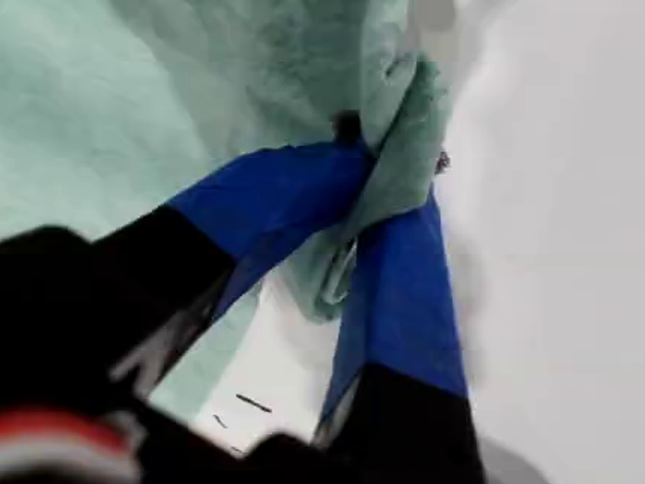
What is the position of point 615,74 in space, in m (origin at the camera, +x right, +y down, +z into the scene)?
(0.079, -0.045, 0.192)

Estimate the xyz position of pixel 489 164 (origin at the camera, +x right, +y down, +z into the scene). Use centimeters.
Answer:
(5.0, -2.3, 21.8)

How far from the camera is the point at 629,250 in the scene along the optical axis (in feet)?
0.72

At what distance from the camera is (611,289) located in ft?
0.75

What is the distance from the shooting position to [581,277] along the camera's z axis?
0.753 ft

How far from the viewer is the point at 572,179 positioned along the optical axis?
8.37 inches

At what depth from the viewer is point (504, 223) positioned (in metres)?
0.23

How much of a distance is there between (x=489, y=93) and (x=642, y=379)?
114mm

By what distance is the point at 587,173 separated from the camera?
0.690ft

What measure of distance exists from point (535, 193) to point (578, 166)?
0.050 feet

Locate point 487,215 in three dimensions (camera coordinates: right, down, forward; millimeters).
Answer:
(52, -8, 227)

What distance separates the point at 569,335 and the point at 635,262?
0.04 meters

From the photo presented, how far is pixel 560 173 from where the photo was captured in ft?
0.70

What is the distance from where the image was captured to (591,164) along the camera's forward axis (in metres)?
0.21

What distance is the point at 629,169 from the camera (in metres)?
0.21
